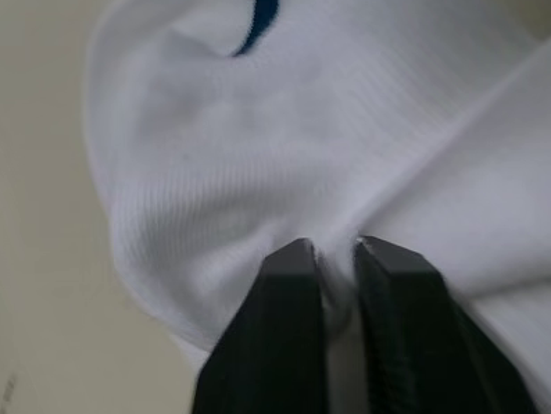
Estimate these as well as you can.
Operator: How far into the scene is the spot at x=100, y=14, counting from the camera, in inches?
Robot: Maybe 7.1 inches.
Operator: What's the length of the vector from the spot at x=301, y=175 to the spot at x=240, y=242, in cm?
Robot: Best guess: 1.8 centimetres.
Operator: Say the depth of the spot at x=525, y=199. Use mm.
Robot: I'd say 89 millimetres.
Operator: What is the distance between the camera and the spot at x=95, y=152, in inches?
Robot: 5.7 inches from the camera.
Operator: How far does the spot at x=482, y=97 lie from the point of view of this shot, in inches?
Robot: About 4.0 inches.
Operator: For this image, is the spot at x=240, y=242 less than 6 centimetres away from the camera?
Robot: nope
